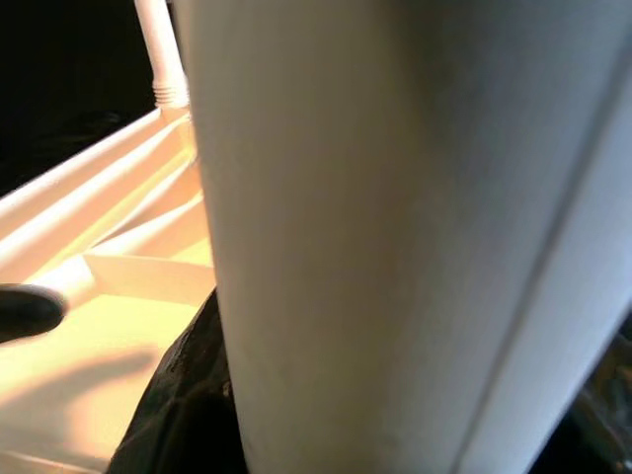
### Need the farther of point (58, 389) and point (514, 266) from the camera.
point (58, 389)

### What is the depth value of point (546, 183)? I need it in m.
approximately 0.044 m

### Need the farther of point (432, 134) and point (18, 416) from the camera.
point (18, 416)

### Where along the depth axis is point (49, 406), counting from the camera? I need it in m.
approximately 0.193 m

### How far away from the viewer does point (460, 163) sit? I need it in m.
approximately 0.043 m

